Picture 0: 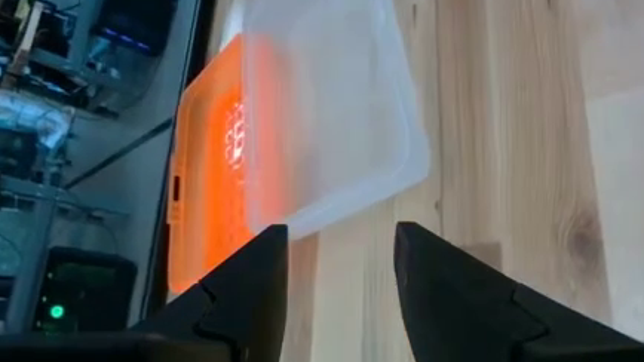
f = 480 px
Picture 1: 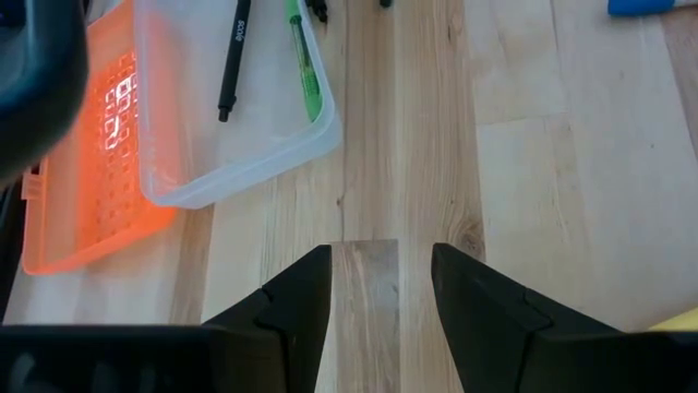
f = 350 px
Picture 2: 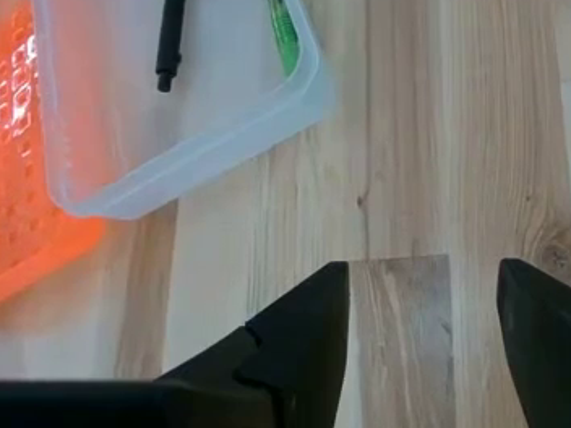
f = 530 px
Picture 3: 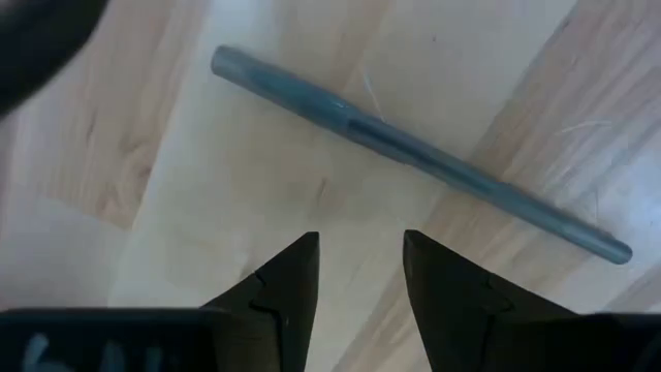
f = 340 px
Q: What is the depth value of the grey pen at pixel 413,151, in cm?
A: 11.0 centimeters
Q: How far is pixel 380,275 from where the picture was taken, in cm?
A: 13.3 centimeters
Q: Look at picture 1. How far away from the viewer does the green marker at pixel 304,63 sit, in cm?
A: 23.7 centimeters
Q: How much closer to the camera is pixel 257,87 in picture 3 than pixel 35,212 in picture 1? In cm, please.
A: 18.7 centimeters
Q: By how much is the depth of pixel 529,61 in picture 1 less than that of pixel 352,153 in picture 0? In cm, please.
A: 13.4 centimeters
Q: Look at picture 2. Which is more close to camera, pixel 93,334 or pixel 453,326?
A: pixel 453,326
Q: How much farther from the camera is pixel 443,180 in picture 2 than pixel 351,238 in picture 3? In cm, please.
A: 6.5 centimeters
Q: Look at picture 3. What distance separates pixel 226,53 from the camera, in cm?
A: 9.9 centimeters
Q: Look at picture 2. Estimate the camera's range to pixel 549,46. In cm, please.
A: 17.9 centimeters
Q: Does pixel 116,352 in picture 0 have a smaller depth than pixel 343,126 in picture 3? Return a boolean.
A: true
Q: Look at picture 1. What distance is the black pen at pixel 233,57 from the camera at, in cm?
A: 26.2 centimeters
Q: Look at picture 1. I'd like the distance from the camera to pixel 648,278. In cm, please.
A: 14.5 centimeters
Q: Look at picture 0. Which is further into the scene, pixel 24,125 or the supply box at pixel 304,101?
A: pixel 24,125
